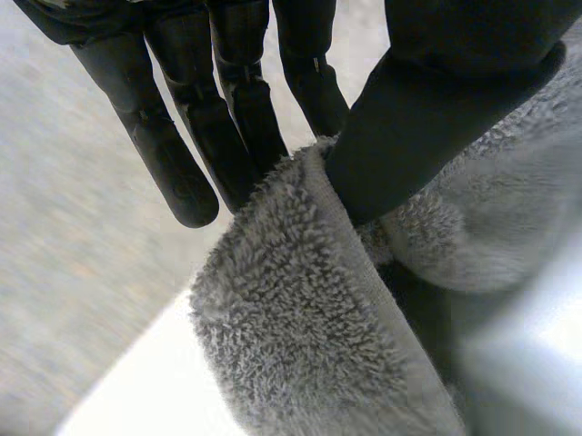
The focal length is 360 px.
If you measured from the camera, would the surface at (x=146, y=333) or the surface at (x=306, y=132) be closer?
1. the surface at (x=306, y=132) 2. the surface at (x=146, y=333)
-> 2
Please determine how far apart the surface at (x=137, y=220) and the surface at (x=306, y=132) are.
1. 67.2 cm 2. 126.4 cm 3. 35.7 cm
-> 3
Give me the range from the camera to the surface at (x=78, y=242).
1. 40.0 cm 2. 57.0 cm
-> 2
How far away from the viewer does the surface at (x=165, y=339) sit?
1. 54.1 cm 2. 29.0 cm
-> 1
Q: distance between the surface at (x=165, y=339) and the surface at (x=78, y=242)?
1. 21.1 cm 2. 32.4 cm 3. 49.6 cm 4. 13.8 cm
-> 1
